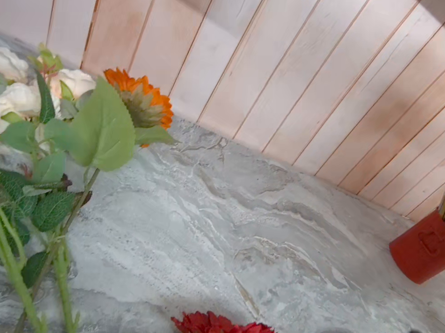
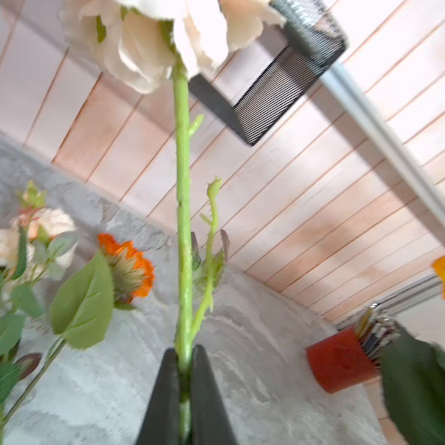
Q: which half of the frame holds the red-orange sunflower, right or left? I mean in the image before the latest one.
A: left
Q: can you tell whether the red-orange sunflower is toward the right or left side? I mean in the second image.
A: left
